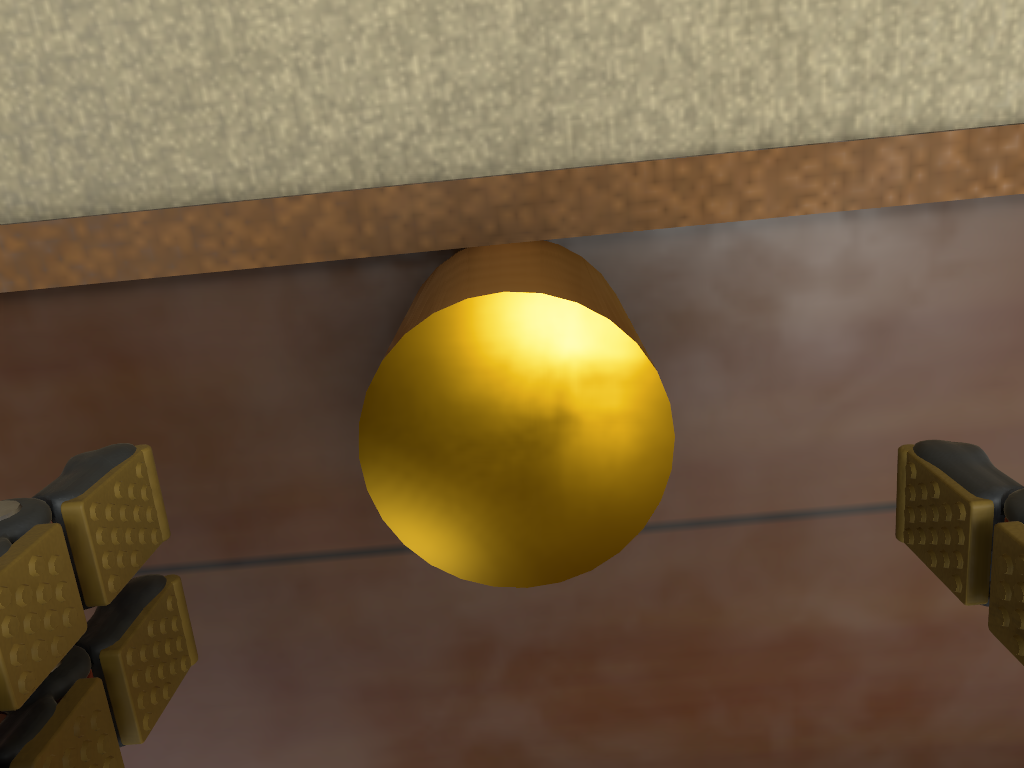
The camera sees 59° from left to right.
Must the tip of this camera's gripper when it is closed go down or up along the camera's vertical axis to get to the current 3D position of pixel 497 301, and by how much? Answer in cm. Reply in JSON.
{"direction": "up", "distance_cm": 4.0}

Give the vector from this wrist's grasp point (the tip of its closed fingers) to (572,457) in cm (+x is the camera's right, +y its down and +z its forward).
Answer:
(0.8, -1.2, 0.1)

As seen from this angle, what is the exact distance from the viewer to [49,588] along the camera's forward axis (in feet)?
0.412

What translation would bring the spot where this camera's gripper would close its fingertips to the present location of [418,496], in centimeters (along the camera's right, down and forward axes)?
(-2.1, -0.4, 0.5)

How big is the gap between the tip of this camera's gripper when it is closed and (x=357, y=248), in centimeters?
8.8

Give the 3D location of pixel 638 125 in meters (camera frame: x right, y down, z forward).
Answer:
(0.030, -0.061, 0.214)

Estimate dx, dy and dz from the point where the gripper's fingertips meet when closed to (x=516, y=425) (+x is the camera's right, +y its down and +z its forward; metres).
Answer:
(-0.003, -0.018, -0.001)

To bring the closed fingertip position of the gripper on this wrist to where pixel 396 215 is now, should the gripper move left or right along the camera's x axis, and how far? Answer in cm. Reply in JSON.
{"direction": "left", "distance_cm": 3.1}

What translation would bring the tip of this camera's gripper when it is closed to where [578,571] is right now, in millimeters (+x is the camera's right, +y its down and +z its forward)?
(9, 12, 12)

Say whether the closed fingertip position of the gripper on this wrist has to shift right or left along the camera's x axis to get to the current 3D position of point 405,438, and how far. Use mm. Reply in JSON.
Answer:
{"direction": "left", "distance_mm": 24}

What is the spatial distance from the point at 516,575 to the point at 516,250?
0.247 feet

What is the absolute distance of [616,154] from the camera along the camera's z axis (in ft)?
0.708

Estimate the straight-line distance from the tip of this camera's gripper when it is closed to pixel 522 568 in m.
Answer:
0.015

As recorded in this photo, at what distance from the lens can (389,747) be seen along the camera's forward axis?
0.277m

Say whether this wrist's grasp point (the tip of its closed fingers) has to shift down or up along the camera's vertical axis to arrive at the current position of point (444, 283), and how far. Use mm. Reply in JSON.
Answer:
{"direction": "up", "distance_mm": 47}

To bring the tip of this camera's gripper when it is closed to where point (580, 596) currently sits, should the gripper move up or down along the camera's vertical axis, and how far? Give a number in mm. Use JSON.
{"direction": "down", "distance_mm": 36}

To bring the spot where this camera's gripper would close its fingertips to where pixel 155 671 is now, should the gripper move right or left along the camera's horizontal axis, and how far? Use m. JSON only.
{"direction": "left", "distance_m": 0.065}

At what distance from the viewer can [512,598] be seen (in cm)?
26.1

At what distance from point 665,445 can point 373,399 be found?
2.18 inches

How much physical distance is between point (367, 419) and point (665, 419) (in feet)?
0.183
